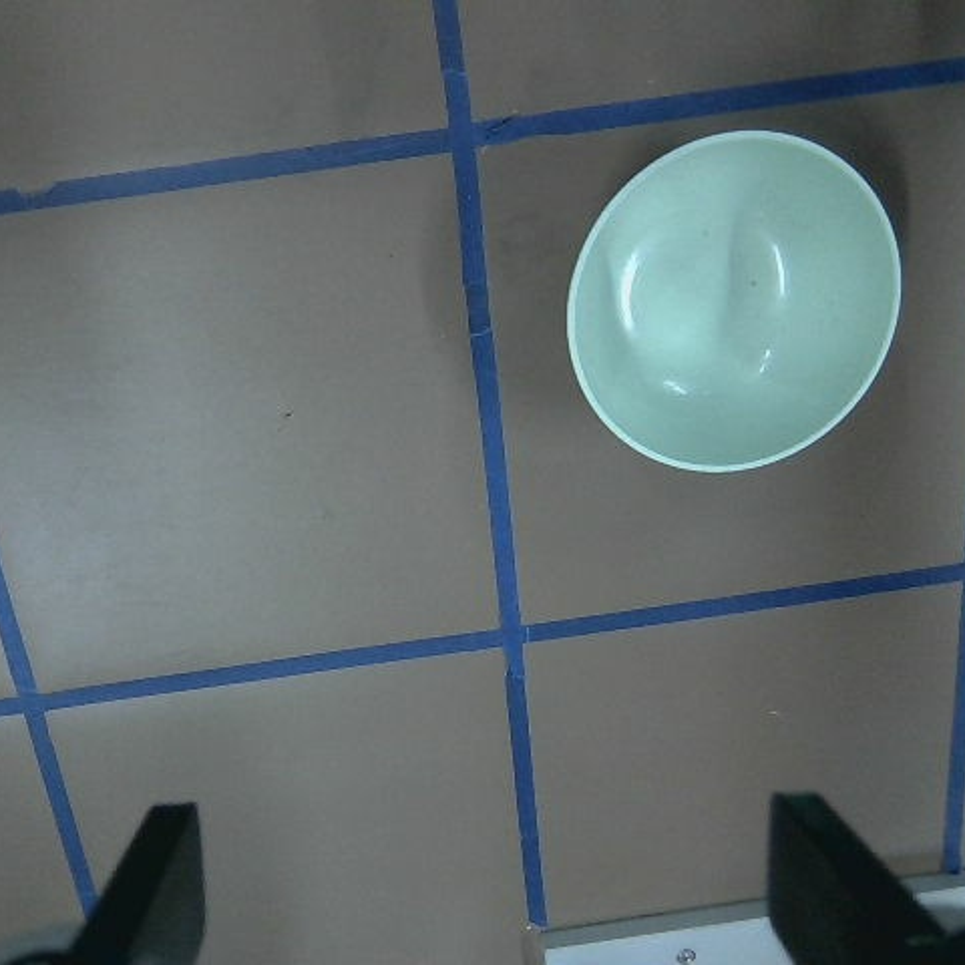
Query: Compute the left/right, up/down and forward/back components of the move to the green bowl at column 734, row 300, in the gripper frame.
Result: Right 13.4 cm, then up 11.0 cm, then forward 27.6 cm.
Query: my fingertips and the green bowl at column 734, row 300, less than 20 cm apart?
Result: No.
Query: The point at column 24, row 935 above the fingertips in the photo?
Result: No.
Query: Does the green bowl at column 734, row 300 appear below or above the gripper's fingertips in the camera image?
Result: Above.
